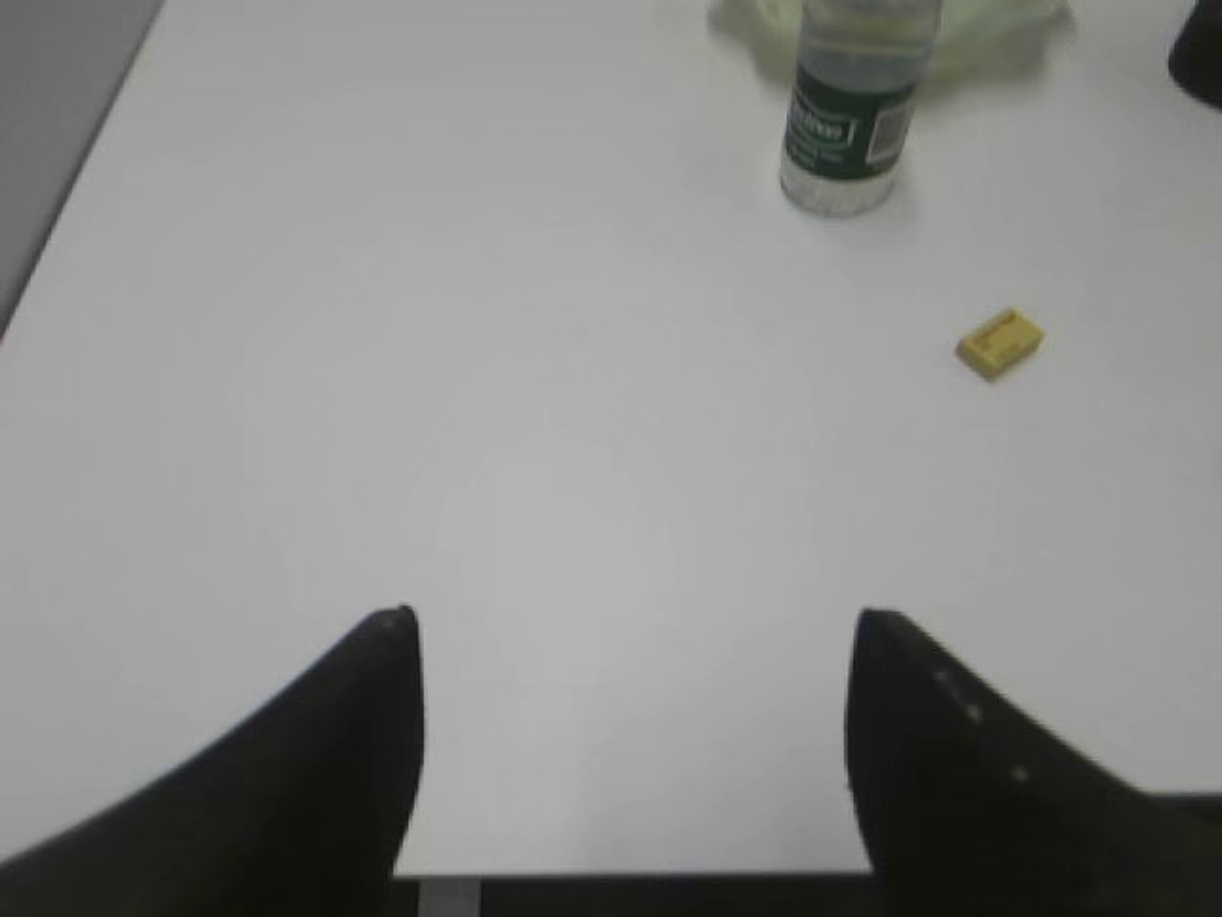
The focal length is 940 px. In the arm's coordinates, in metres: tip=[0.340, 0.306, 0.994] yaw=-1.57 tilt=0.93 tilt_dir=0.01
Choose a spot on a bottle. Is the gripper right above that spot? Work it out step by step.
Bottle: at (863, 48)
Spot straight below the gripper: (618, 884)
Offset right in the image: about 0.100 m
Offset up in the image: about 0.311 m
Image right, in the arm's axes = (cos(yaw), sin(yaw)) = (cos(-1.57), sin(-1.57)) = (0.001, -1.000)
Image up, in the arm's axes = (-sin(yaw), cos(yaw)) = (1.000, 0.001)
Move = offset right * image right + offset up * image up = 0.100 * (0.001, -1.000) + 0.311 * (1.000, 0.001) = (0.311, -0.100) m
Goal = tip + move = (0.340, 0.306) + (0.311, -0.100) = (0.651, 0.206) m
Distance to move = sqrt(0.311^2 + (-0.100)^2) = 0.327 m
Lined up (within 0.02 m)? 0.327 >= 0.02, so no
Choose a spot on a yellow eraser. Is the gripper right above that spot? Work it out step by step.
Yellow eraser: at (1007, 339)
Spot straight below the gripper: (618, 884)
Offset right in the image: about 0.168 m
Offset up in the image: about 0.218 m
Image right, in the arm's axes = (cos(yaw), sin(yaw)) = (cos(-1.57), sin(-1.57)) = (0.001, -1.000)
Image up, in the arm's axes = (-sin(yaw), cos(yaw)) = (1.000, 0.001)
Move = offset right * image right + offset up * image up = 0.168 * (0.001, -1.000) + 0.218 * (1.000, 0.001) = (0.218, -0.168) m
Goal = tip + move = (0.340, 0.306) + (0.218, -0.168) = (0.558, 0.138) m
Distance to move = sqrt(0.218^2 + (-0.168)^2) = 0.275 m
Lined up (within 0.02 m)? 0.275 >= 0.02, so no
